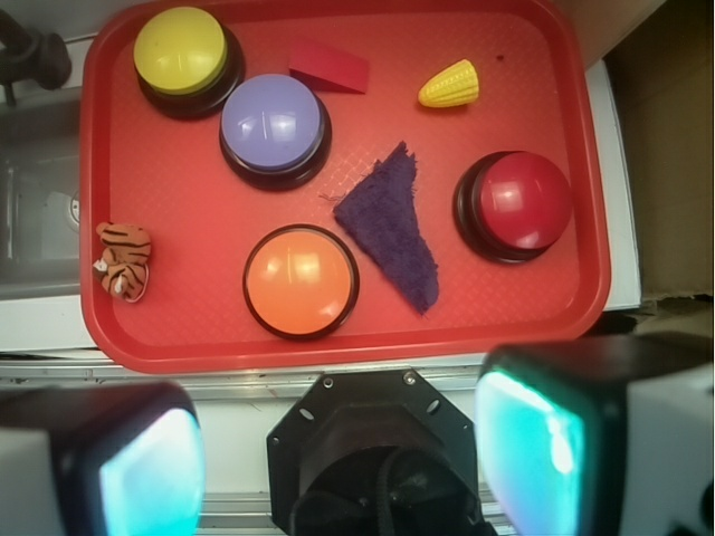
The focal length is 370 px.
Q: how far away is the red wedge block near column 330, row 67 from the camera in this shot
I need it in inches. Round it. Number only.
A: 12
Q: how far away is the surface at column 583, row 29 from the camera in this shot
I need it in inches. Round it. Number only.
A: 11
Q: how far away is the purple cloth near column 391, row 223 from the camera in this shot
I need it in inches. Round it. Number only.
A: 11
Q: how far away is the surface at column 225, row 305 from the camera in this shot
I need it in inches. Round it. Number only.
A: 11
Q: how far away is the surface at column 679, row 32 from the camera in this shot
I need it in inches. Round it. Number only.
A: 10
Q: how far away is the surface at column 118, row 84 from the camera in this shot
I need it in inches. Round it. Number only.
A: 12
